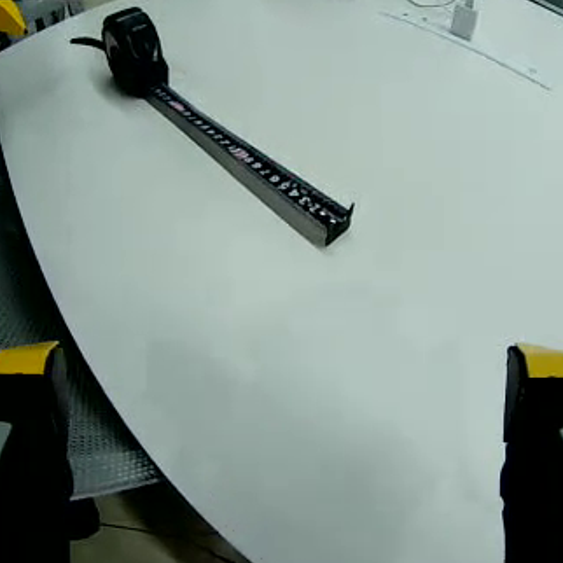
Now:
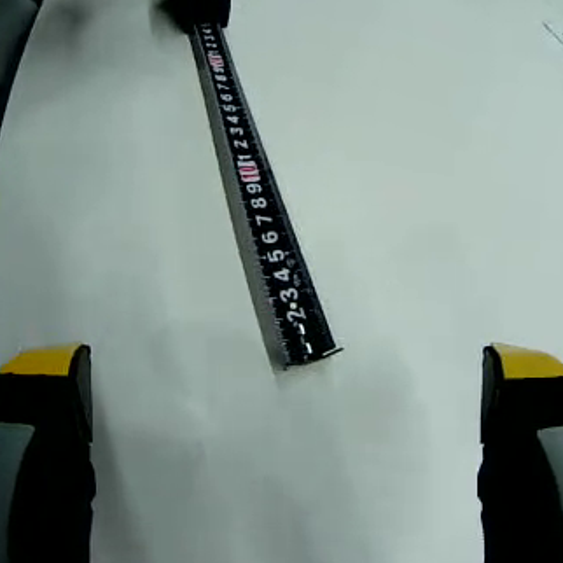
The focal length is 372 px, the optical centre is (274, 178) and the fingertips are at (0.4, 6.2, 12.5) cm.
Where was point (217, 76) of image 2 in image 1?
[184, 113]
